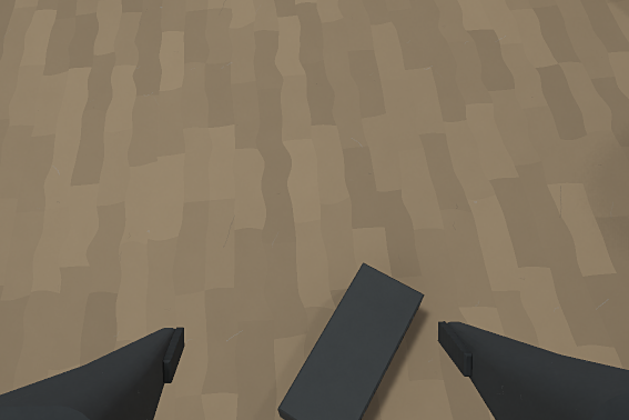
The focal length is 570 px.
**How far is the block at x=351, y=358 from the end effector fingertips? Round it. Tell me briefly.**
12 cm from the fingertips.

**Still short of the spot at pixel x=364, y=3 after the jaws advance 20 cm straight ahead? (Y/N)**
Y

**How should the TCP move vertically in its camera image, up or down, to point straight at the spot at pixel x=364, y=3? Answer in a sentence.**
It's up.

**Before grasping the spot at pixel x=39, y=306, should you move the gripper right? (Y/N)**
N

**Left or right of the gripper: the spot at pixel x=364, y=3? Answer in a sentence.**
Pretty sure it's right.

